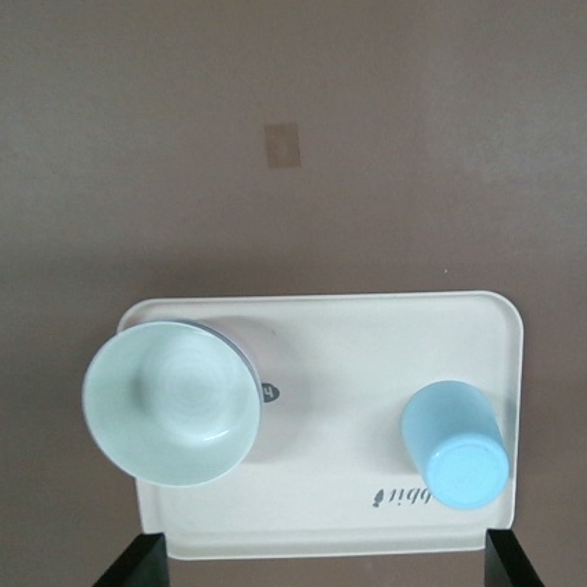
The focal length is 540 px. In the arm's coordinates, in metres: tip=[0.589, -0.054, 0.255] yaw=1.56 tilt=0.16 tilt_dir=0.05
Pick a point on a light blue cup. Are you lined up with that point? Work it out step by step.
Light blue cup: pixel (452, 436)
Going straight down, the gripper lands at: (345, 336)
Error right in the picture ≈ 0.069 m
Error up in the picture ≈ -0.048 m
Picture right, in the arm's axes = (cos(yaw), sin(yaw)) = (cos(1.56), sin(1.56)) = (0.011, 1.000)
Picture up, in the arm's axes = (-sin(yaw), cos(yaw)) = (-1.000, 0.011)
Move = error right × picture right + error up × picture up = 0.069 × (0.011, 1.000) + (-0.048) × (-1.000, 0.011) = (0.049, 0.068) m
Goal = tip + move = (0.589, -0.054) + (0.049, 0.068) = (0.638, 0.014) m
Distance to move = √(0.049² + 0.068²) = 0.084 m
Lined up (within 0.02 m)? 0.084 ≥ 0.02, so no
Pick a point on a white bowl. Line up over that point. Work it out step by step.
White bowl: pixel (172, 398)
Going straight down, the gripper lands at: (345, 336)
Error right in the picture ≈ -0.131 m
Error up in the picture ≈ -0.039 m
Picture right, in the arm's axes = (cos(yaw), sin(yaw)) = (cos(1.56), sin(1.56)) = (0.011, 1.000)
Picture up, in the arm's axes = (-sin(yaw), cos(yaw)) = (-1.000, 0.011)
Move = error right × picture right + error up × picture up = -0.131 × (0.011, 1.000) + (-0.039) × (-1.000, 0.011) = (0.038, -0.131) m
Goal = tip + move = (0.589, -0.054) + (0.038, -0.131) = (0.627, -0.185) m
Distance to move = √(0.038² + (-0.131)²) = 0.136 m
Lined up already (within 0.02 m)? 0.136 ≥ 0.02, so no
